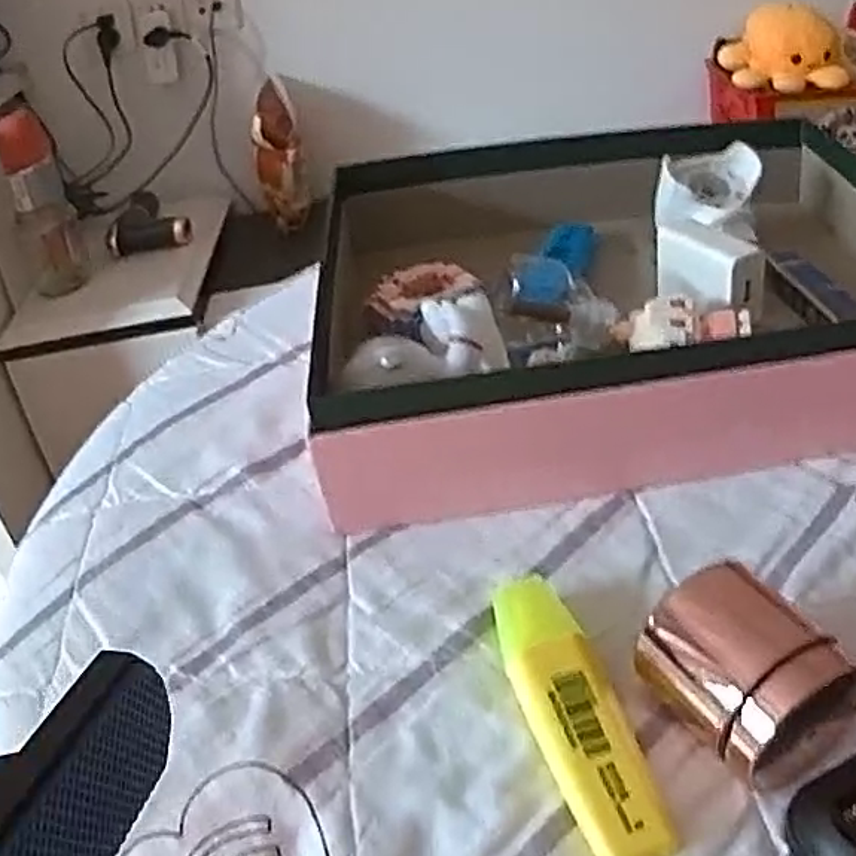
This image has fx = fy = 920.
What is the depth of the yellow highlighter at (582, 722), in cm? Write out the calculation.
Actual span ≈ 2.6 cm
Opposite edges: (536, 744), (620, 705)
Apparent span = √((620 − 536)² + (744 − 705)²) = 93 px
Depth = focal length × actual span ÷ apparent span = 920 × 2.6 ÷ 93 = 25.7 cm
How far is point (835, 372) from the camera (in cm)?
32.9
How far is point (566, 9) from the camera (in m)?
1.349
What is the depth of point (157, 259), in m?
1.212
